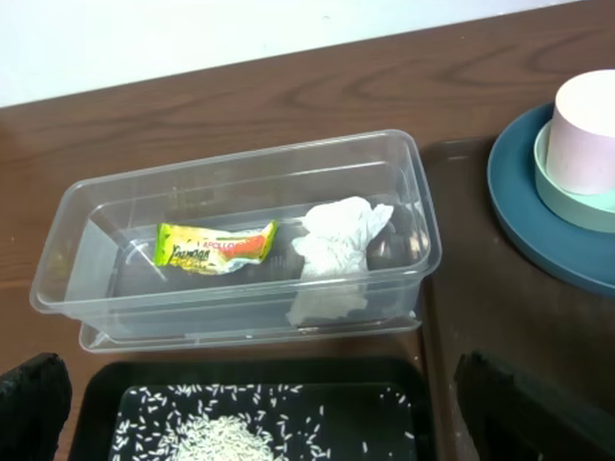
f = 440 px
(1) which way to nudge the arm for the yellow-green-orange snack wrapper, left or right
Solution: Left.
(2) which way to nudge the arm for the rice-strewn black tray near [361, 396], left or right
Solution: Right.
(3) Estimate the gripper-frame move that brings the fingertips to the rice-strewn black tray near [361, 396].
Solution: Right: 8.1 cm; down: 20.0 cm; forward: 17.4 cm.
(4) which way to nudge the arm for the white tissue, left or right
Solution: Right.
